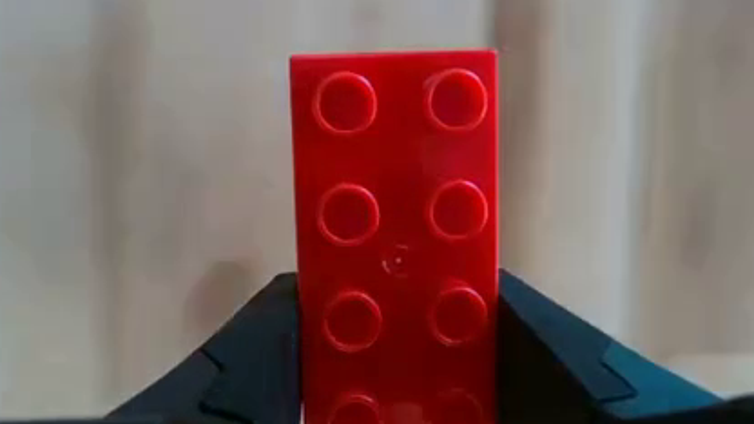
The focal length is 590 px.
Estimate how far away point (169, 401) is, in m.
0.062
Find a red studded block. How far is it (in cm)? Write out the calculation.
Position in the image: (396, 111)
Edge pixels: (298, 255), (495, 248)
Apparent span = sqrt((495 - 298)^2 + (255 - 248)^2) = 197 px
True span: about 3.0 cm
Depth = focal length * true span / apparent span = 590 * 3.0 / 197 = 9.0 cm
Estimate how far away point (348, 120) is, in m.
0.089
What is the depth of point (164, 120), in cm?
15.0
